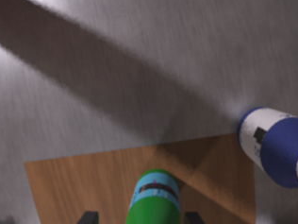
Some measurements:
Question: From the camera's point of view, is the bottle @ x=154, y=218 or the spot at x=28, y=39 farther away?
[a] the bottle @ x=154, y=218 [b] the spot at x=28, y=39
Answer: b

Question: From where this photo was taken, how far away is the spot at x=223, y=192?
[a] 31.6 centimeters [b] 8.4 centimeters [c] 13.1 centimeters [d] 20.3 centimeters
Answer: a

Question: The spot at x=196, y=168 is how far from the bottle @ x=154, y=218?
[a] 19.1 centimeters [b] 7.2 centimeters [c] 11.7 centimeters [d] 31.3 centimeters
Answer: c

